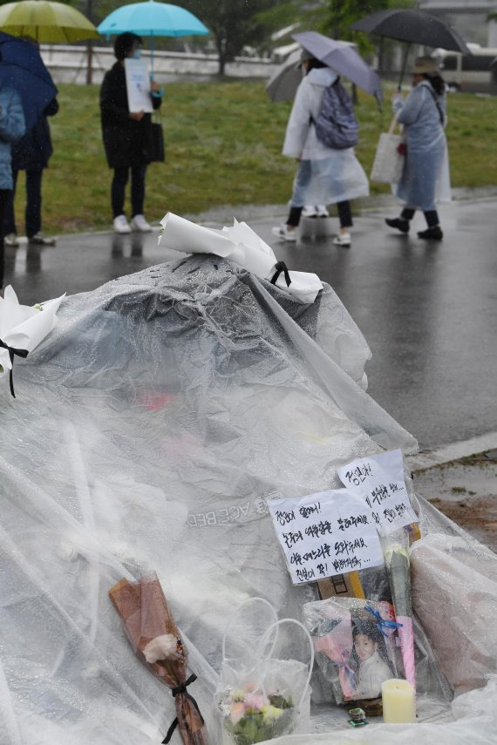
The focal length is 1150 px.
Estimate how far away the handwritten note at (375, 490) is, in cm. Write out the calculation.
Endpoints: (366, 457), (389, 534)
True size ≈ 25.9 cm
Apparent size = √((389 - 366)² + (534 - 457)²) = 80 px
Distance from the camera = focal length × true size / apparent size = 1150 × 25.9 / 80 = 372.3 cm
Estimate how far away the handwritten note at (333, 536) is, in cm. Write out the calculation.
Endpoints: (280, 544), (374, 521)
True size ≈ 29.0 cm
Apparent size = √((374 - 280)² + (544 - 521)²) = 97 px
Distance from the camera = focal length × true size / apparent size = 1150 × 29.0 / 97 = 343.8 cm
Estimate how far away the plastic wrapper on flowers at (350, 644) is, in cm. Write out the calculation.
Endpoints: (346, 598), (346, 703)
True size ≈ 29.4 cm
Apparent size = 703 - 598 = 105 px
Distance from the camera = focal length × true size / apparent size = 1150 × 29.4 / 105 = 322.0 cm
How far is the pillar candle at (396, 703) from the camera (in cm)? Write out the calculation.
Endpoints: (398, 679), (398, 723)
True size ≈ 11.6 cm
Apparent size = 723 - 679 = 44 px
Distance from the camera = focal length × true size / apparent size = 1150 × 11.6 / 44 = 303.2 cm
